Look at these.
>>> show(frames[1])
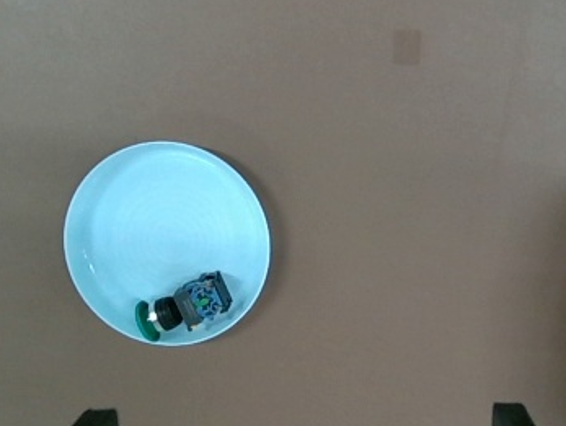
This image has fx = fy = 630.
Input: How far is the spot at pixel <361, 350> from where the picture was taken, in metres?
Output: 0.583 meters
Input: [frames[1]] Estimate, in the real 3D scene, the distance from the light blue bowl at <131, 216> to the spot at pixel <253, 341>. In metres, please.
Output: 0.161 meters
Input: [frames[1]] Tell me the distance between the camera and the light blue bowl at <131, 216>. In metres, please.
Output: 0.592 meters
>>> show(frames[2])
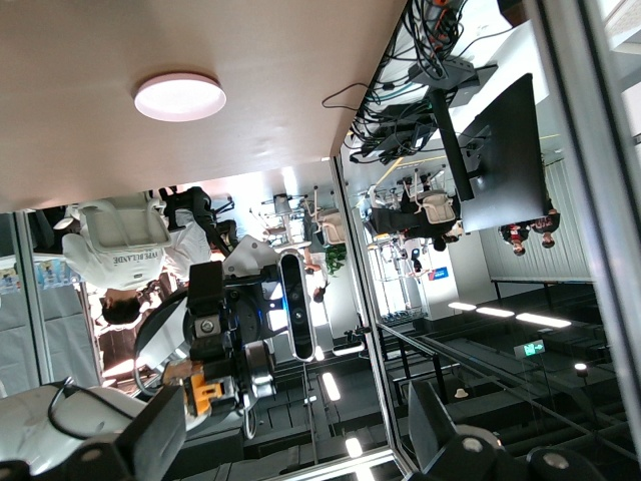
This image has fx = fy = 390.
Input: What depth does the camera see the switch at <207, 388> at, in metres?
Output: 0.284 meters
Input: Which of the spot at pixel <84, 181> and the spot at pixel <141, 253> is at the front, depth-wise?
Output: The spot at pixel <84, 181>
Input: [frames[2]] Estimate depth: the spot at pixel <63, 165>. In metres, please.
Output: 1.005 meters
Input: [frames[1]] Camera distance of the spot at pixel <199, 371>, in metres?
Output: 0.612 meters
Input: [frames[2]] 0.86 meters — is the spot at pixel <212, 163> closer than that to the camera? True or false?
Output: False
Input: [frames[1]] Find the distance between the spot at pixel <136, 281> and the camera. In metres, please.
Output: 0.601 meters
